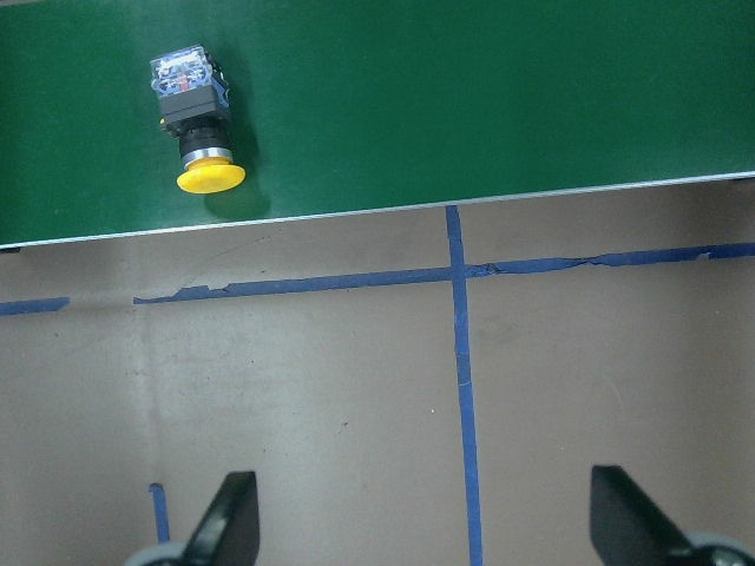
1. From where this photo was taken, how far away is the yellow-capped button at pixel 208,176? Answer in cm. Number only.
31.3
